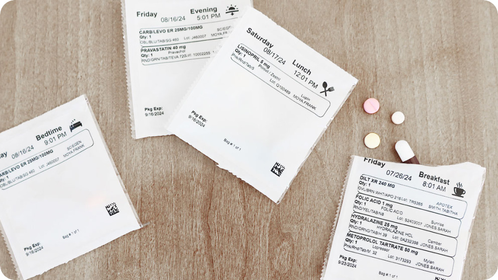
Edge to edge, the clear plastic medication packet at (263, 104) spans 7.0 cm.
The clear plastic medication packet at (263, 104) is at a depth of 24.7 cm.
